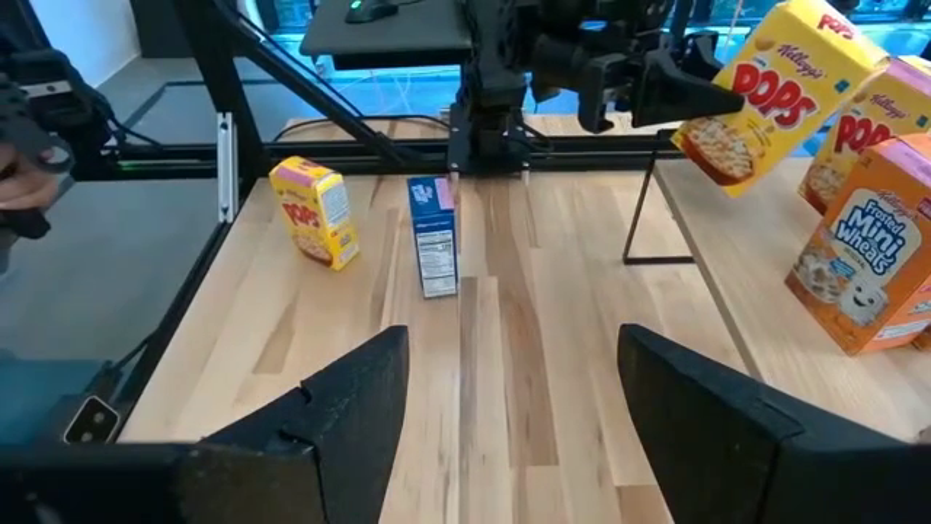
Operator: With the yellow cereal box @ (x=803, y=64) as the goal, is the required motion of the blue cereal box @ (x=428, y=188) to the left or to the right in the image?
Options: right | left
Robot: right
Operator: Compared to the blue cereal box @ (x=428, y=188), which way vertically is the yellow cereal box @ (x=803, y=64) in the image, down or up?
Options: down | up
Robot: up
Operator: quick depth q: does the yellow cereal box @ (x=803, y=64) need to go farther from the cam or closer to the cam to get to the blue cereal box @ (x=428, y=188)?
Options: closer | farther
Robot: farther
